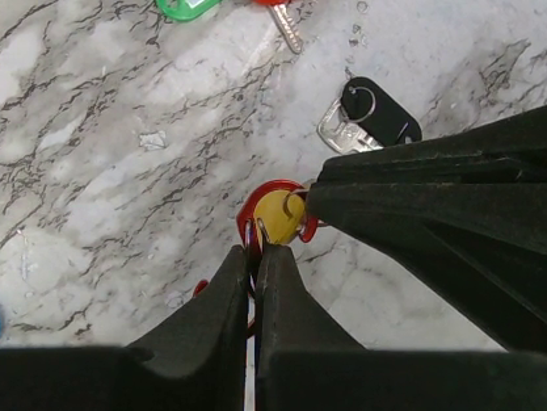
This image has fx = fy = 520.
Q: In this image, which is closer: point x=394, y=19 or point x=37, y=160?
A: point x=37, y=160
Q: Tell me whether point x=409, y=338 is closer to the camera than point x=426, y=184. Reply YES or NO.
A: NO
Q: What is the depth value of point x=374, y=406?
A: ~0.031 m
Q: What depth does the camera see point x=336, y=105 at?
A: ~0.243 m
